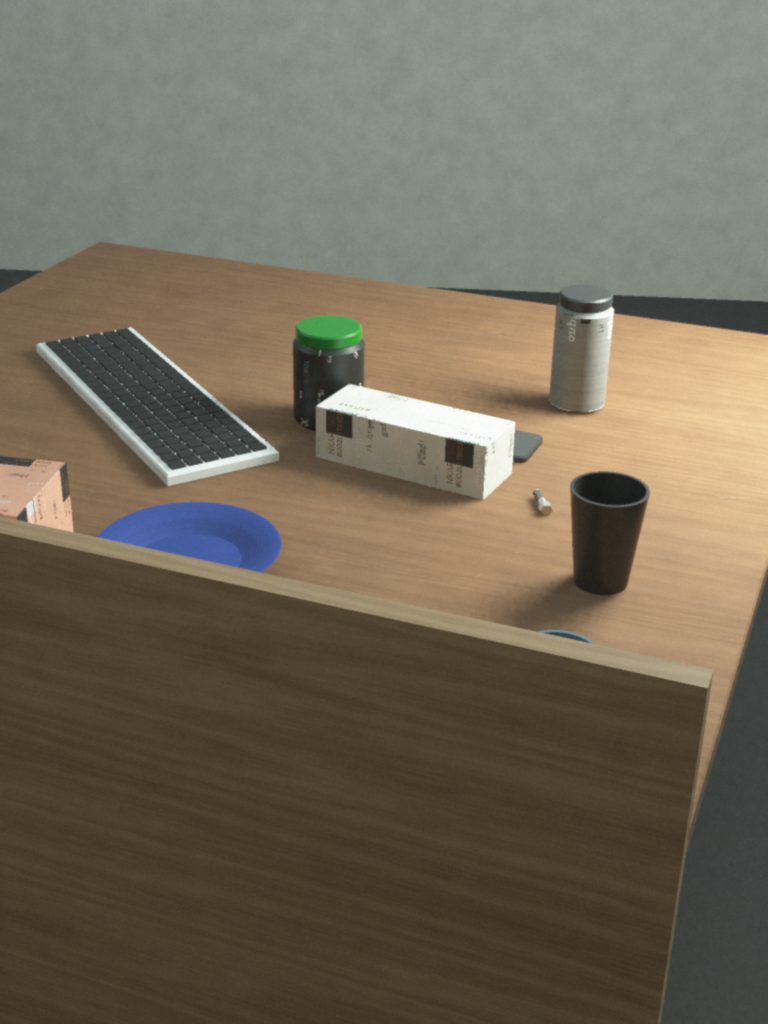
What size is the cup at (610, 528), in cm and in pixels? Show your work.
True size ≈ 11.4 cm
Edge pixels: (610, 471), (610, 594)
Size in pixels = 594 − 471 = 123 px
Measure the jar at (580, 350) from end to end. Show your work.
True size ≈ 14.8 cm
Edge pixels: (574, 413), (587, 285)
Size in pixels = √((587 − 574)² + (413 − 285)²) = 129 px
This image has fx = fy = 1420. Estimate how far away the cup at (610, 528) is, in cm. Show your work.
Depth = focal length × true size / size in pixels = 1420 × 11.4 / 123 = 131.6 cm
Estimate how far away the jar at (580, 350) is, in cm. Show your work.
Depth = focal length × true size / size in pixels = 1420 × 14.8 / 129 = 162.9 cm
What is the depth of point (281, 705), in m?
0.931
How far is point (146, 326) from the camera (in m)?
1.913
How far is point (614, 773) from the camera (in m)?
0.857
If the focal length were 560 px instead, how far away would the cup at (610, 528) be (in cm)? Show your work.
Depth = focal length × true size / size in pixels = 560 × 11.4 / 123 = 51.9 cm
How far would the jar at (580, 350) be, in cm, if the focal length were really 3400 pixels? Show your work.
Depth = focal length × true size / size in pixels = 3400 × 14.8 / 129 = 390.1 cm
